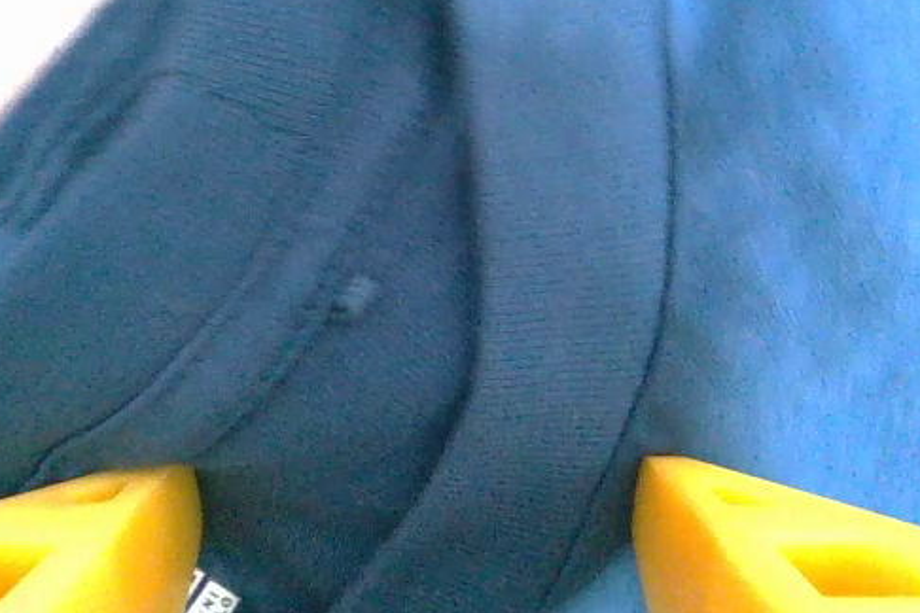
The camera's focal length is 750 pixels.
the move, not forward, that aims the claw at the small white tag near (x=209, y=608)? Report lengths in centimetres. left by 2.5 cm / down by 1.0 cm
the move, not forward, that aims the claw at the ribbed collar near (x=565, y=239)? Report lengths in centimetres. right by 1.7 cm / up by 3.3 cm
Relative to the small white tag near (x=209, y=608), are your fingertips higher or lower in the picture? higher
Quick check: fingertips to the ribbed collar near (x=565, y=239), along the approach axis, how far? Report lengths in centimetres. around 0.7 cm
